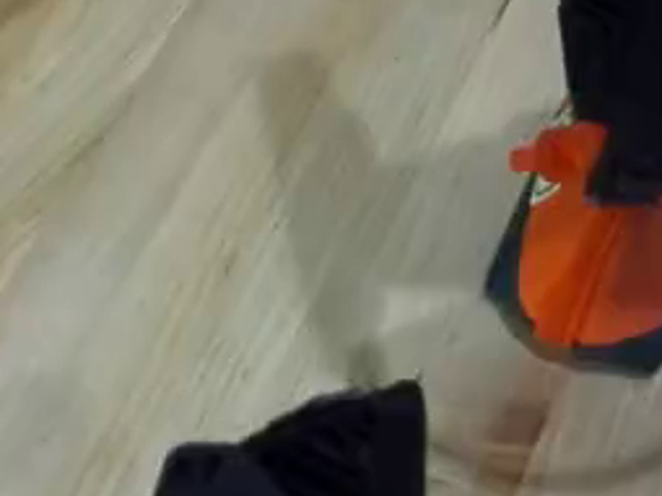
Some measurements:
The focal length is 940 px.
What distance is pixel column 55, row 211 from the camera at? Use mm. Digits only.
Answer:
423
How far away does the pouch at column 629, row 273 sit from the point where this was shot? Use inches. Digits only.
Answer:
12.1
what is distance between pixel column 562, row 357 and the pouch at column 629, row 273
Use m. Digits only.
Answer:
0.067
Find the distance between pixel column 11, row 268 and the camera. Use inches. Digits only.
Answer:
16.3
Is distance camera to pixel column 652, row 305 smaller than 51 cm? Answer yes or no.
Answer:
Yes.
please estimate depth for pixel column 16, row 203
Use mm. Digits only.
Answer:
427
